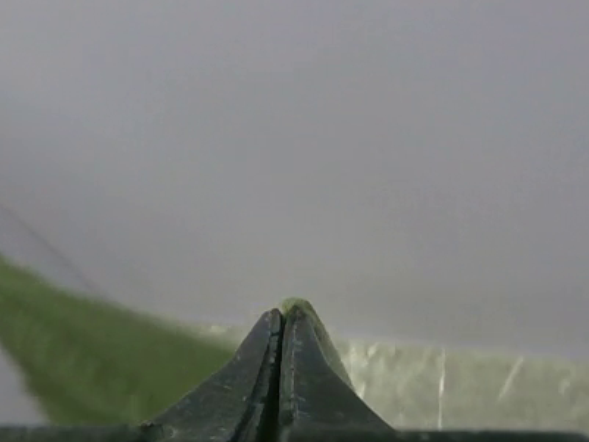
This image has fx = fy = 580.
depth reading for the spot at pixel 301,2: 397 millimeters
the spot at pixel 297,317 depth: 134 millimeters
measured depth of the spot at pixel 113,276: 896 millimeters
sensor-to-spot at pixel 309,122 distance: 486 millimeters
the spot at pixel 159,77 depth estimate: 504 millimeters
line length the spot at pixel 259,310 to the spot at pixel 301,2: 501 millimeters
